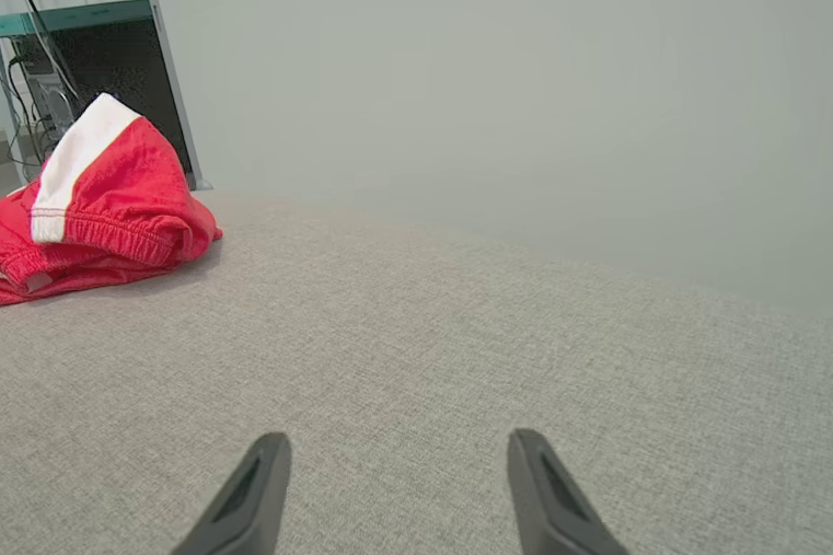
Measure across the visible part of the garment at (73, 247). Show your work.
Real span ~ 13.6 cm
Edge pixels: (14, 303), (175, 152)
Span in the image = sqrt((175 - 14)**2 + (303 - 152)**2) = 221 px
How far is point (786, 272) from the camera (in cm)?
46.8
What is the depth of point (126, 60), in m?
1.264
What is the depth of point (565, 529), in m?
0.077
